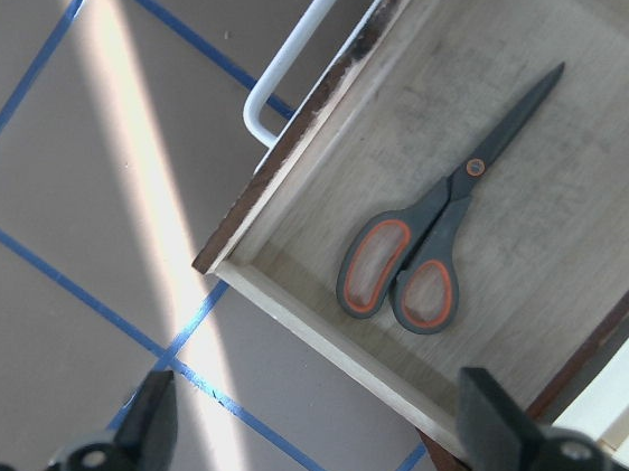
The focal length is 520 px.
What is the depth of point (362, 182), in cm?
33.6
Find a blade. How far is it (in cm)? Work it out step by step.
Pixel: (513, 122)
Edge pixels: (452, 193), (556, 66)
Size in the image = √((556 − 452)² + (193 − 66)²) = 164 px
Physical size ≈ 9.7 cm
Depth = focal length × physical size / size in the image = 520 × 9.7 / 164 = 30.8 cm
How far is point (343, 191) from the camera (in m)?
0.34
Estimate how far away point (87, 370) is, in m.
0.48
